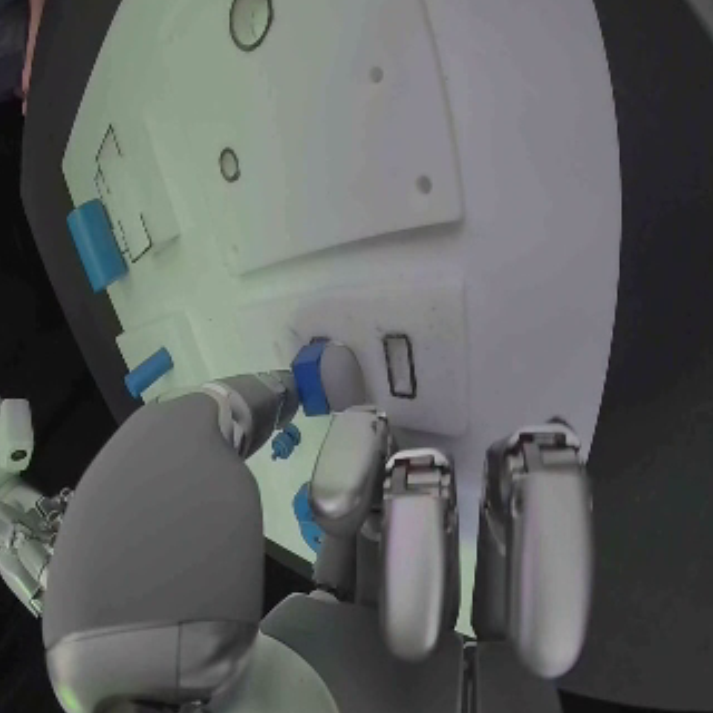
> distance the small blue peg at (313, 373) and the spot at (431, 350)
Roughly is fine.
Somewhere around 5 cm.
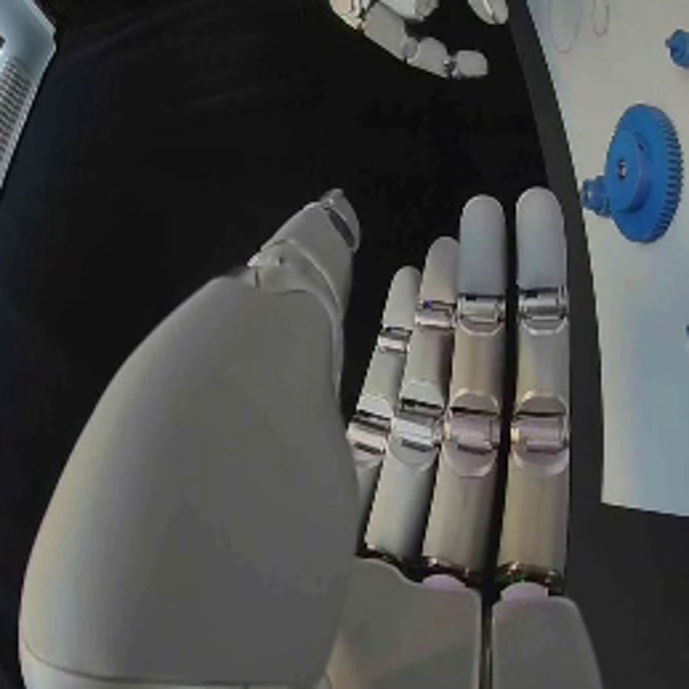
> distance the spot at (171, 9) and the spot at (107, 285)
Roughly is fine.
Somewhere around 84 cm.
